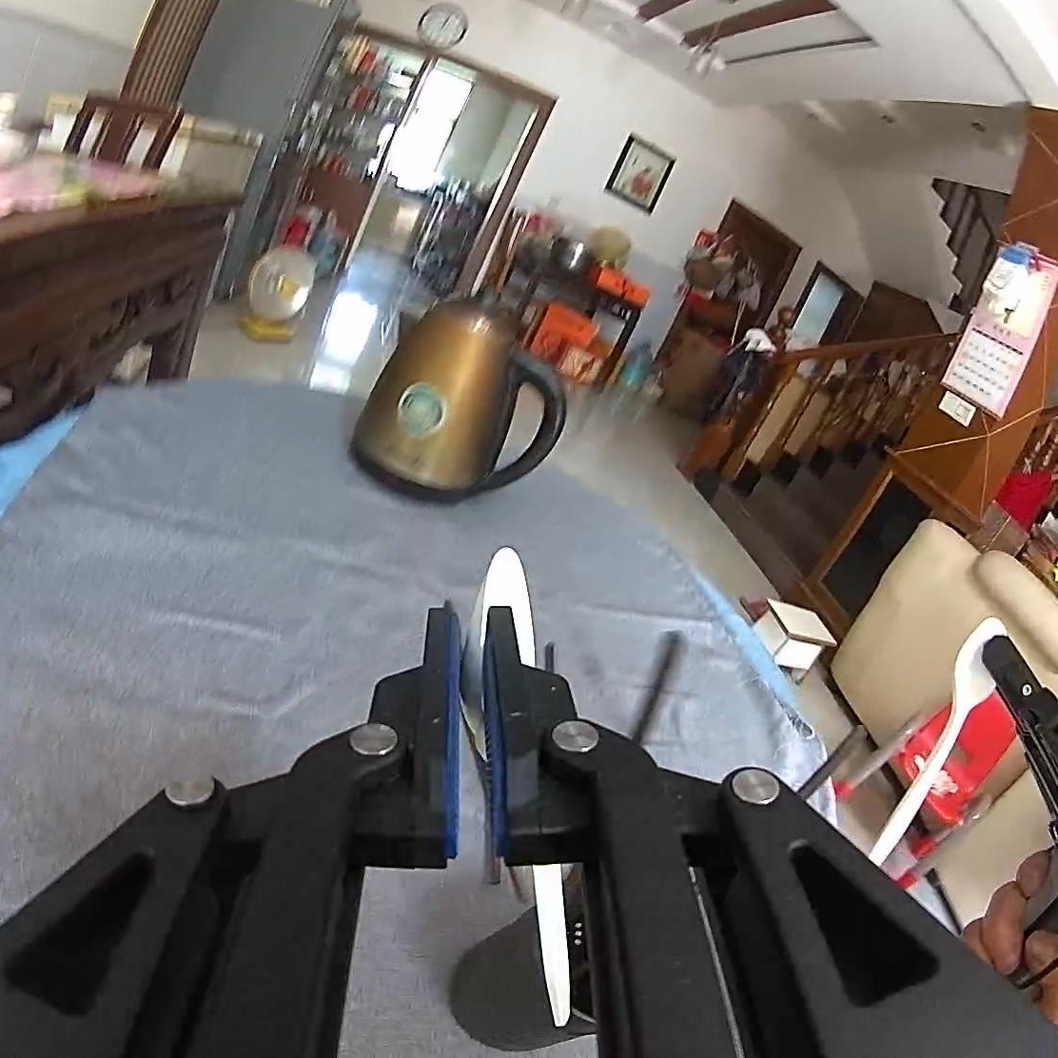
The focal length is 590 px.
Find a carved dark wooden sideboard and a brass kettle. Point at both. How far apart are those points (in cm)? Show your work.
Carved dark wooden sideboard: at (19, 342), depth ≈ 38.4 cm
Brass kettle: at (437, 416), depth ≈ 60.4 cm
Gap across the image ≈ 35.5 cm
Depth gap = 60.4 − 38.4 = 22.0 cm
Straight-line distance = √(gap across the image² + depth gap²) = √(35.5² + 22.0²) = 41.8 cm
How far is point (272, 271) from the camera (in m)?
2.430
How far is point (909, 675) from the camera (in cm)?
144.8
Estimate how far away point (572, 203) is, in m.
4.416
